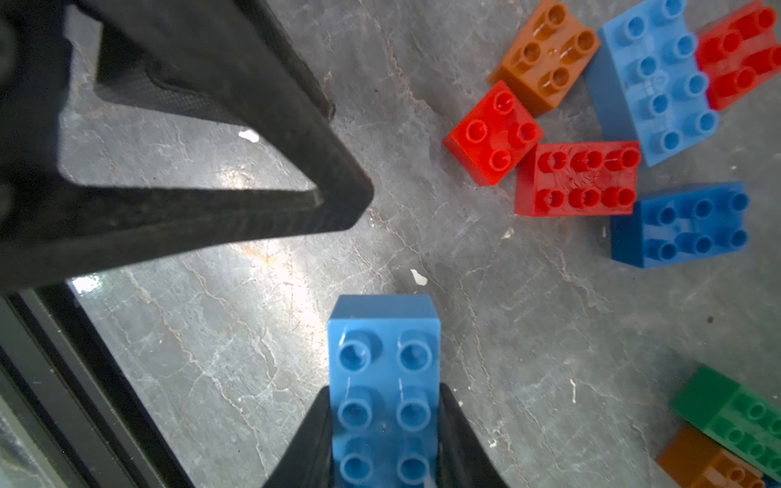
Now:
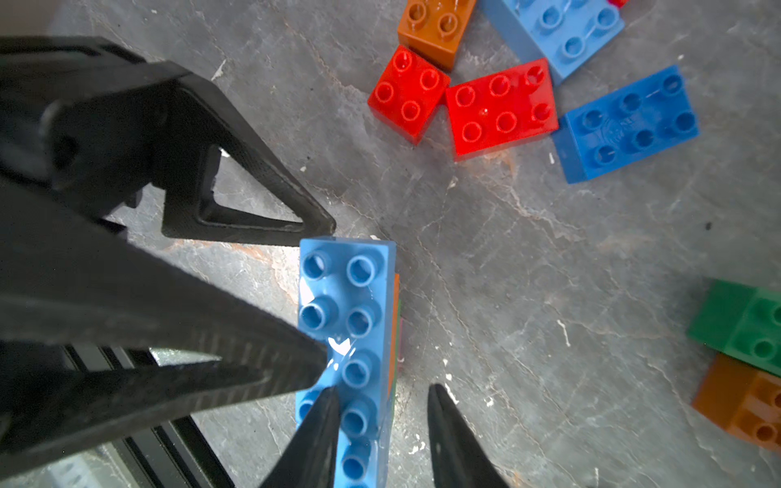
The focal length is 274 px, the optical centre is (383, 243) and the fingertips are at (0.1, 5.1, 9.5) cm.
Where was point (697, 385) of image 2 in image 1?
[664, 446]
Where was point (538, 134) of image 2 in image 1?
[611, 214]
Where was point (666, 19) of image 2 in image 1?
[733, 129]
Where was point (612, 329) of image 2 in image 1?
[613, 393]
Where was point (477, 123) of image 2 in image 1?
[562, 191]
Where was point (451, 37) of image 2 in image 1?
[557, 91]
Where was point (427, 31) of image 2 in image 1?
[534, 76]
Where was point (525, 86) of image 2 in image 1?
[616, 166]
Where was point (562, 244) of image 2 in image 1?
[592, 313]
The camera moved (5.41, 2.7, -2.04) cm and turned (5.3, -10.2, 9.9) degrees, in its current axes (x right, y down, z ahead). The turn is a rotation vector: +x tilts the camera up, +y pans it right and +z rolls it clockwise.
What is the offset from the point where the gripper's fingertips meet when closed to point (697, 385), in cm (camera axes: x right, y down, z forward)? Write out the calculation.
In image 1: (664, 446)
Lens distortion: small
Corrected for the turn = (664, 446) rotated by (-5.3, 10.2, -9.9) degrees = (871, 476)
Shift in x = 871 - 697 = 174 px
Pixels from centre = 871 - 383 = 488 px
Depth = (focal length * move right - pixels from centre * move ahead) / shift = (274 * 5.41 - 488 * (-2.04)) / 174 = (1482.34 - (-995.52)) / 174 = 2477.86 / 174 = 14.2 cm
Right of the camera ~ 16.4 cm
Down from the camera ~ 7.0 cm
Offset = (right, down, depth) - fingertips = (16.4, 7.0, 14.2) - (0.1, 5.1, 9.5) = (16.3, 1.9, 4.7) cm
Between the fingers? no
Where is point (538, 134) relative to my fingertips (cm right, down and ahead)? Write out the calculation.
In image 1: (611, 214)
Lens distortion: small
Corrected for the turn = (611, 214) rotated by (-5.3, 10.2, -9.9) degrees = (696, 186)
Shift in x = 696 - 538 = 158 px
Pixels from centre = 696 - 383 = 313 px
Depth = (focal length * move right - pixels from centre * move ahead) / shift = (274 * 5.41 - 313 * (-2.04)) / 158 = (1482.34 - (-638.52)) / 158 = 2120.86 / 158 = 13.4 cm
Right of the camera ~ 7.6 cm
Down from the camera ~ -5.0 cm
Offset = (right, down, depth) - fingertips = (7.6, -5.0, 13.4) - (0.1, 5.1, 9.5) = (7.5, -10.1, 3.9) cm
Between the fingers? no
